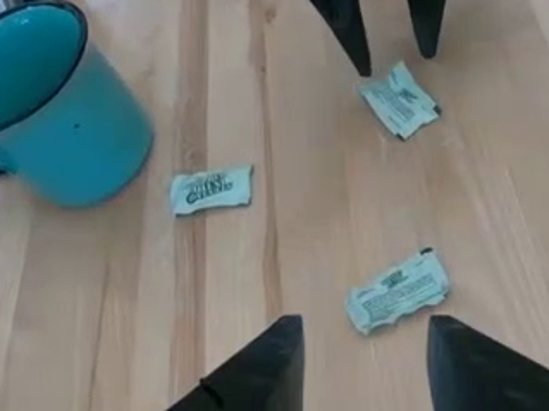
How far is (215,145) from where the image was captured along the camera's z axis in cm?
39.3

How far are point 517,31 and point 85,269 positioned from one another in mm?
323

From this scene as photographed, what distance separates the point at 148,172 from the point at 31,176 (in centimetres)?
7.5

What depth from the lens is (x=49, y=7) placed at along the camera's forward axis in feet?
1.214

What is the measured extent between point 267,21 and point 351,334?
0.869ft

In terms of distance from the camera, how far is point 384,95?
0.366m

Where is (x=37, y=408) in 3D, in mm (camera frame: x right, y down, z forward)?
(-140, 120, 330)

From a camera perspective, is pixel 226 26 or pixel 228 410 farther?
pixel 226 26

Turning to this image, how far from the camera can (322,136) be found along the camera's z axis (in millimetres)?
367

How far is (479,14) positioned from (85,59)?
256 millimetres

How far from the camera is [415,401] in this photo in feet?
0.860

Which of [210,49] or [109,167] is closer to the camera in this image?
[109,167]

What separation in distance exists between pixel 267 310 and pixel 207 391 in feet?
0.804

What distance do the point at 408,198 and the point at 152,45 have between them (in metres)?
0.269

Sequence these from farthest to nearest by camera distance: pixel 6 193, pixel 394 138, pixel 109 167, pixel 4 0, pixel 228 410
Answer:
pixel 4 0, pixel 6 193, pixel 109 167, pixel 394 138, pixel 228 410

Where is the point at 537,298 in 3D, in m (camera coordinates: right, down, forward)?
(0.132, 0.046, 0.268)

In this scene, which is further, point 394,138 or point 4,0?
point 4,0

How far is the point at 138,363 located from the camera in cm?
32.3

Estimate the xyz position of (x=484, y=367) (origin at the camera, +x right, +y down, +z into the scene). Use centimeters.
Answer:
(3.0, 2.3, 7.7)

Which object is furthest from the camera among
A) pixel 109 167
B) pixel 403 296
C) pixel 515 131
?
pixel 109 167

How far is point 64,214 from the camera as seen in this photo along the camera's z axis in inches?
16.03

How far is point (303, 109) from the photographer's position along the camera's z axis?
385 millimetres

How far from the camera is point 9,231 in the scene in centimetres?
41.6
